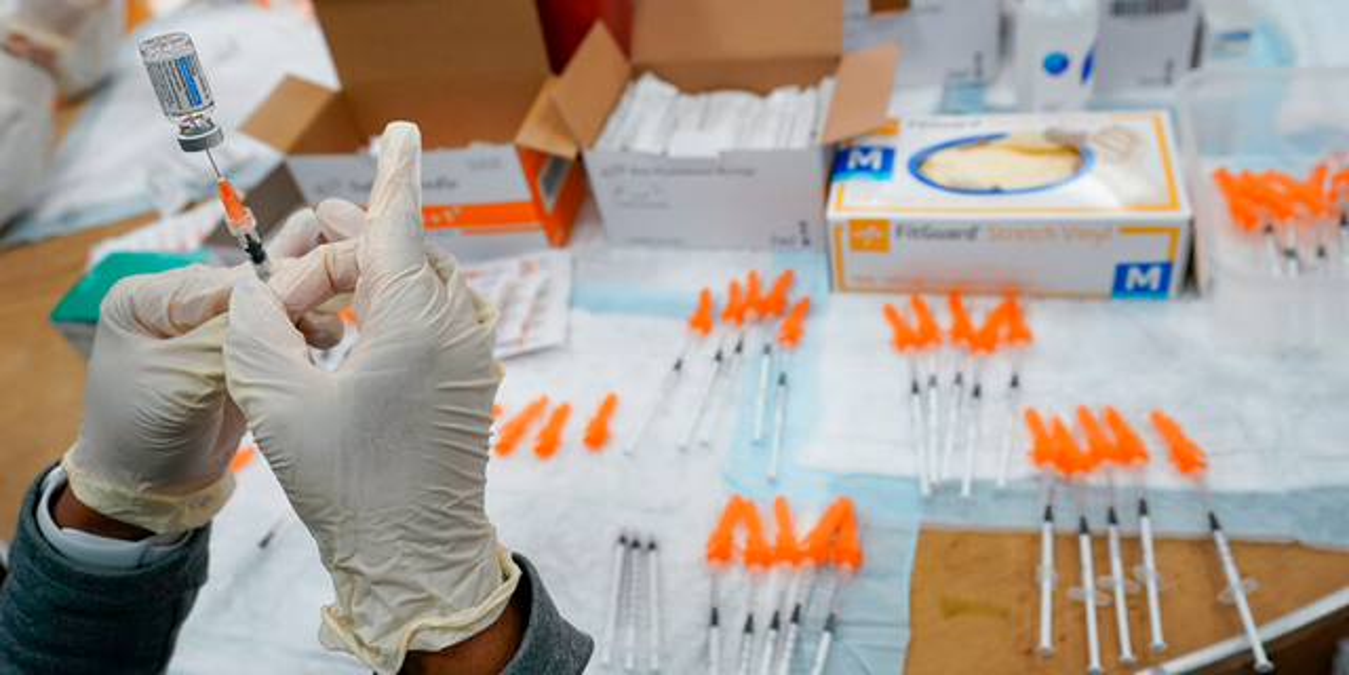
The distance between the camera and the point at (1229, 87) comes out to 82.7 cm.
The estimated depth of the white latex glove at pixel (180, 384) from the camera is 56.8 cm.
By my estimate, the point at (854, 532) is 67.6 cm from the camera.
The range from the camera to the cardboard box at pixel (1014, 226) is 75.8 cm.
